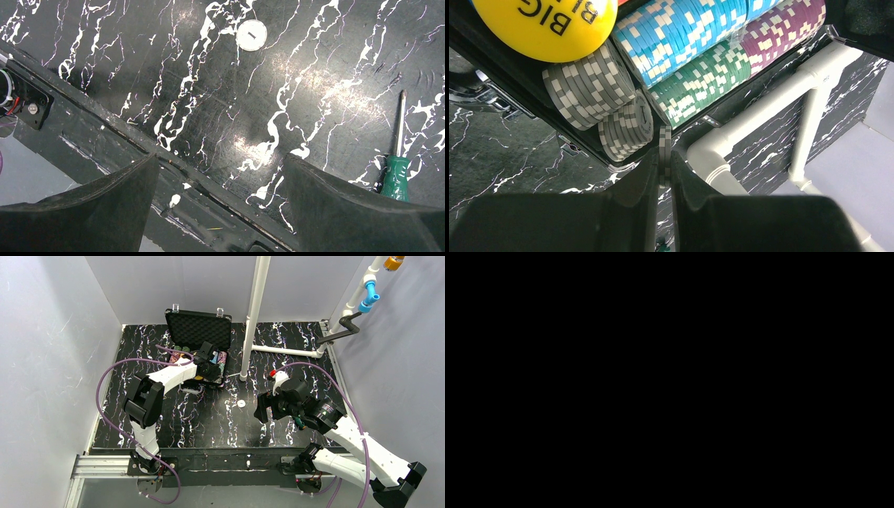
**How far is it from the fingertips to the green-handled screwdriver @ (396, 176)? Measure in mm. Format: JSON**
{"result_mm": 218}

